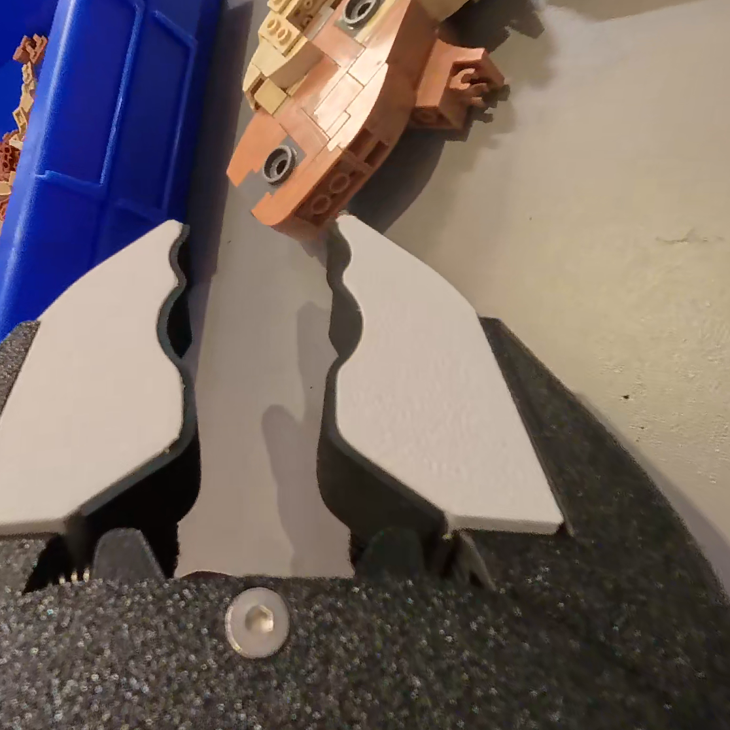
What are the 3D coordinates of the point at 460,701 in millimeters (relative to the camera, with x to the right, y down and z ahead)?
(7, 27, 53)

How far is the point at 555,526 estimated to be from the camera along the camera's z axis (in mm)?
72

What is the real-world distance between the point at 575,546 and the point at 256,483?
0.129 meters

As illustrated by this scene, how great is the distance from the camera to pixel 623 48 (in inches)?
5.42

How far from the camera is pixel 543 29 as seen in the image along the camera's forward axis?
0.484 ft

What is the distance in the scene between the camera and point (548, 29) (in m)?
0.146

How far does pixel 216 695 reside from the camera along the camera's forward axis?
0.163ft

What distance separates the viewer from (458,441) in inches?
3.10

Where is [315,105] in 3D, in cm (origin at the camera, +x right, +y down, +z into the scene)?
(-1.5, -7.6, 14.3)

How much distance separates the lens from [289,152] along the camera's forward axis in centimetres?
14.4

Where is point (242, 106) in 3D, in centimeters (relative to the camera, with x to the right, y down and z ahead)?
(-5.3, -11.1, 20.4)

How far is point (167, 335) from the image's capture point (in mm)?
88

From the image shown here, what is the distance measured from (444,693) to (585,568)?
0.024 m

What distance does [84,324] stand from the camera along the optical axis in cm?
8.5
